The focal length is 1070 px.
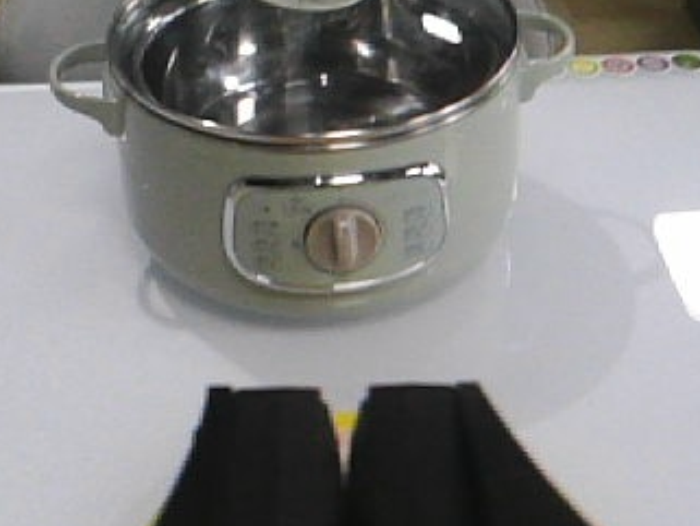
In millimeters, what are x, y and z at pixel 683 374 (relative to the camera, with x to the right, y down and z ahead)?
(186, 61, 613)

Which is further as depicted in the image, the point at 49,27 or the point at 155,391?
the point at 49,27

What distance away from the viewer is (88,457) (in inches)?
22.46

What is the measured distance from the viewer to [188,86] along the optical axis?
0.577 metres

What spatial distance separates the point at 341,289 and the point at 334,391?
58 millimetres

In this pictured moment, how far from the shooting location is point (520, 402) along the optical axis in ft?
1.961

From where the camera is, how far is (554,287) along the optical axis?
66.6cm

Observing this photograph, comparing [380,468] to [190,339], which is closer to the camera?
[380,468]

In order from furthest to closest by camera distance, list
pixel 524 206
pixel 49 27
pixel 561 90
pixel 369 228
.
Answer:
pixel 49 27, pixel 561 90, pixel 524 206, pixel 369 228

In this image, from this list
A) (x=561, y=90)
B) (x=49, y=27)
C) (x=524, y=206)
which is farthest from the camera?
(x=49, y=27)

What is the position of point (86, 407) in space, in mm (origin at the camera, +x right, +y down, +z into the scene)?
(-145, 78, 596)

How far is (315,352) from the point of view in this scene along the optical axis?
62.4cm

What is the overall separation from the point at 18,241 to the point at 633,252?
397mm

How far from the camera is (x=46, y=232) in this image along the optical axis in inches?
27.88

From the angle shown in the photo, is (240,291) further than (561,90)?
No

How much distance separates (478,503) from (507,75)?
20.29 inches

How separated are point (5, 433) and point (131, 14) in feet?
0.816

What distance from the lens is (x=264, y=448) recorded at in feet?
0.330

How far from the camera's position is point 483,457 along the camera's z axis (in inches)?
3.93

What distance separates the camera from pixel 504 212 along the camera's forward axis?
656mm

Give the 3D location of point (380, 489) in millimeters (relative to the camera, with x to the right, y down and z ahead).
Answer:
(3, 20, 98)

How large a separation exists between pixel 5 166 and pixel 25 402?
0.747ft
